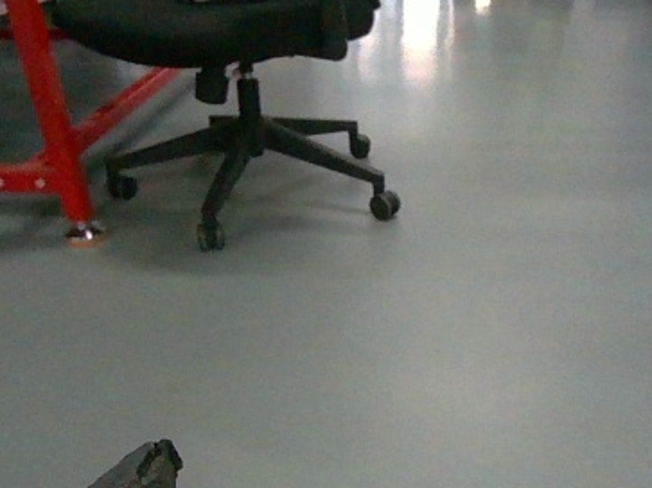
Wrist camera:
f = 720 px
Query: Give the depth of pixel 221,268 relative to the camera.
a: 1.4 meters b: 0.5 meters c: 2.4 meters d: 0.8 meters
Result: a
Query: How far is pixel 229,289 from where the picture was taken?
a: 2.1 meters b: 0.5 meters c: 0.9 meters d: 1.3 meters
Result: d
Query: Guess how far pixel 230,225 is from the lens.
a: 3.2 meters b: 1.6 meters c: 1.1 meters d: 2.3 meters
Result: b
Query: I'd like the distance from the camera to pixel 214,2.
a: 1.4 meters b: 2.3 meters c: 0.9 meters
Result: a
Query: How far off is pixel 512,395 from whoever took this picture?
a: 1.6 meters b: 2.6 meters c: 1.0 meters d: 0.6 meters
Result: c
